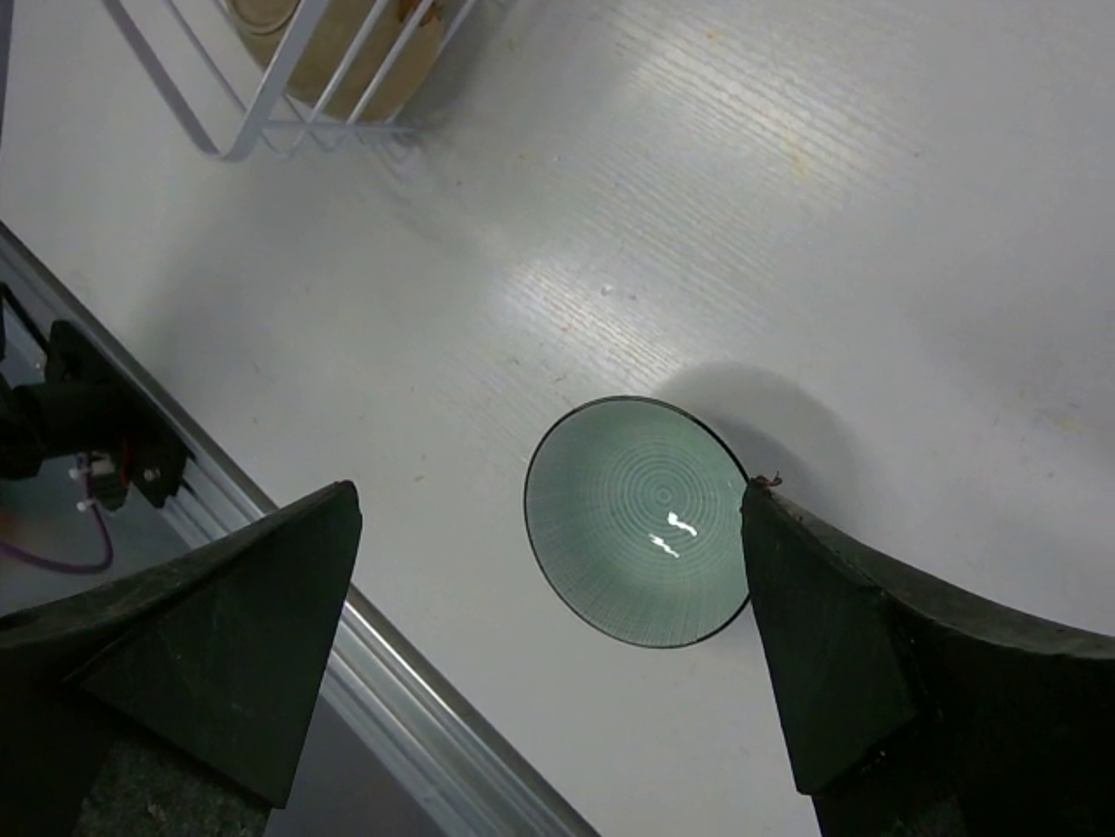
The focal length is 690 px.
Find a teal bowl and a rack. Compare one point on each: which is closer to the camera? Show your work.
Teal bowl: pixel (633, 496), depth ≈ 34.2 cm
Rack: pixel (234, 86), depth ≈ 45.9 cm
Comparison: 34.2 < 45.9
Answer: teal bowl
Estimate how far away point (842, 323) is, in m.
0.295
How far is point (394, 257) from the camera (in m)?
0.415
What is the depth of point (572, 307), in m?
0.360
